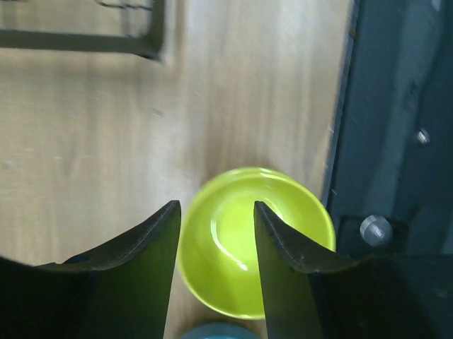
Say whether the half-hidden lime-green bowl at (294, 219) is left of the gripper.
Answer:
nope
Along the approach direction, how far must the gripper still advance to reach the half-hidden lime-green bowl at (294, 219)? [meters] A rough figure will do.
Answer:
about 0.04 meters
